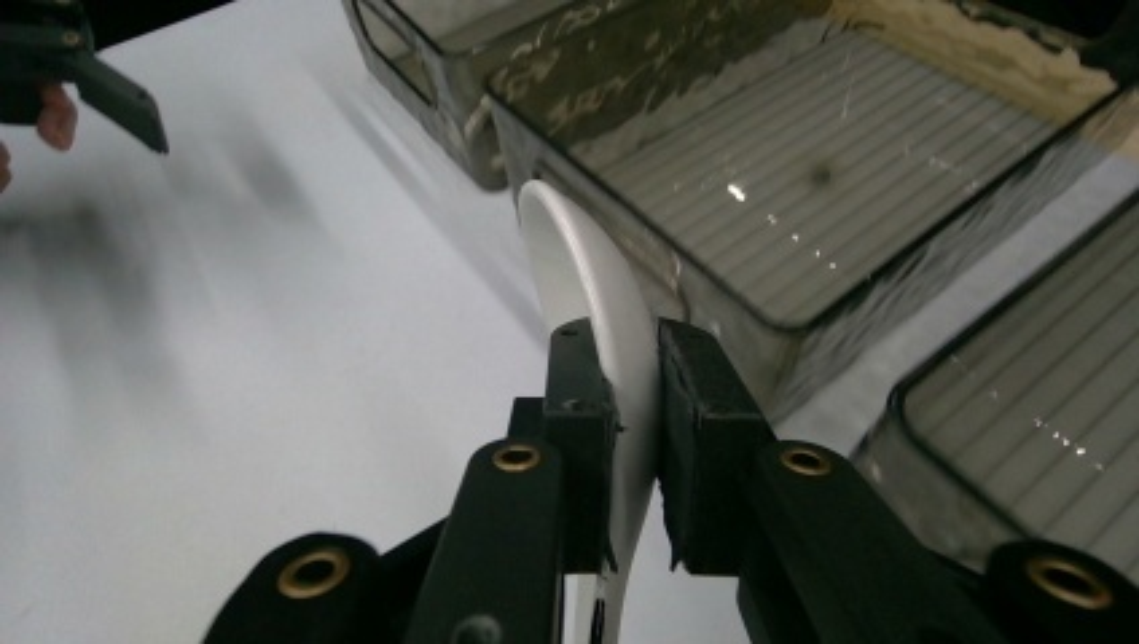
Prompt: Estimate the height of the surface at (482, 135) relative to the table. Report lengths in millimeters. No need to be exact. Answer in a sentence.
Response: It's 36 mm up.

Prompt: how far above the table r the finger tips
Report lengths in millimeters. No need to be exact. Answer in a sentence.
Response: The drop is 108 mm.

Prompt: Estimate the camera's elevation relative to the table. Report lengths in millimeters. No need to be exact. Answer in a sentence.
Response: It's 205 mm up.

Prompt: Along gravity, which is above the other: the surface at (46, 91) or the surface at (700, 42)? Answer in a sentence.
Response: The surface at (46, 91) is higher.

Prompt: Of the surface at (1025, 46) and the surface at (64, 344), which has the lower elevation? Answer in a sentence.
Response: The surface at (64, 344) is lower.

